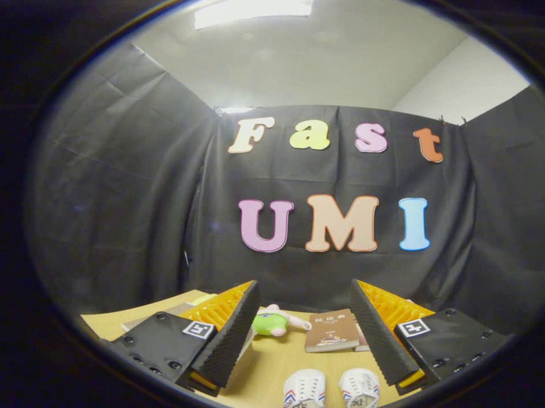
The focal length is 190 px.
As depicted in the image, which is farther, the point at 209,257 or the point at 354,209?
the point at 209,257

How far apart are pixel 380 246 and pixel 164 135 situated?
1358mm

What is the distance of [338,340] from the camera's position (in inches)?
15.10

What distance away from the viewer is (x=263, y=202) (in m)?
1.04

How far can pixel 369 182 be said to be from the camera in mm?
886

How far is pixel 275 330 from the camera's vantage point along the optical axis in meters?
0.45

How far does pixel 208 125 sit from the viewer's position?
124.2 cm

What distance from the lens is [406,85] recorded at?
129.2 centimetres

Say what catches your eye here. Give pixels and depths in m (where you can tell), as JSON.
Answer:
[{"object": "small soft plush toy", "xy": [273, 323], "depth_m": 0.476}, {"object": "flat wooden table", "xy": [276, 362]}, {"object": "thin paperback book", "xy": [332, 331], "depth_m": 0.444}]

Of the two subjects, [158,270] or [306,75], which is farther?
[306,75]

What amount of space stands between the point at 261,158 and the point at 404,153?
0.87 m

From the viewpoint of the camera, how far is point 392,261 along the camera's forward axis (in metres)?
0.74

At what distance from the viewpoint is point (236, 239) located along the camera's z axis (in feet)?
3.39

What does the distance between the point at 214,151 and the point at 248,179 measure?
378 mm

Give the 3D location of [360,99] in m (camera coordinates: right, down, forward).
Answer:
(0.991, -1.519, 1.773)

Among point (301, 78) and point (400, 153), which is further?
point (301, 78)

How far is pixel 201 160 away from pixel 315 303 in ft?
3.98

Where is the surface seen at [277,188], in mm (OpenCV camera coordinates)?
(28, -100, 1040)
